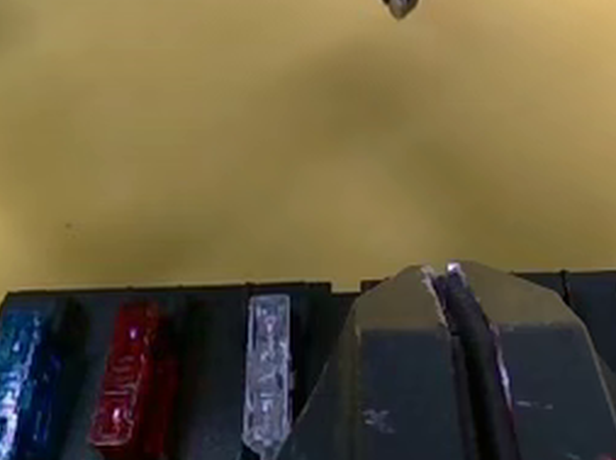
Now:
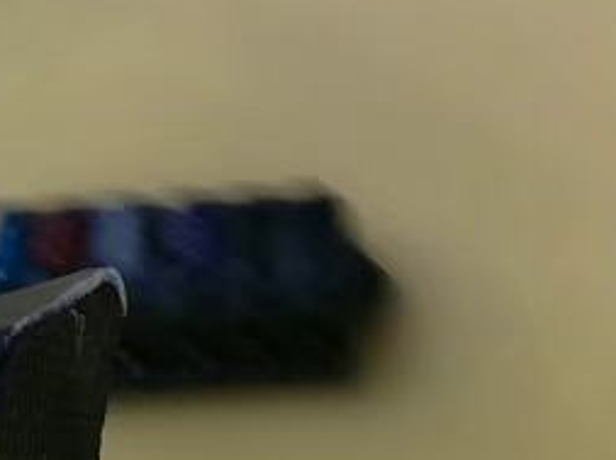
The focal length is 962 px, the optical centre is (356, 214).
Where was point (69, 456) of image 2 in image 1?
on the gripper
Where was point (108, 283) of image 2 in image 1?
on the gripper
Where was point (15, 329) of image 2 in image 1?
on the gripper
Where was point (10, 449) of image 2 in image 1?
on the gripper
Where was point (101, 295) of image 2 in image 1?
on the gripper
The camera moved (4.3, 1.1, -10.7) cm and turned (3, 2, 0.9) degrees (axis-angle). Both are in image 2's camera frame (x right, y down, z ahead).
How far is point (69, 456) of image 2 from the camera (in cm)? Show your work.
Match in image 1: it moves with the camera, so can't triangulate
Depth ≈ 8.4 cm
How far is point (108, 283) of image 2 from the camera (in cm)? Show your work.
Match in image 1: it moves with the camera, so can't triangulate
Depth ≈ 10.3 cm
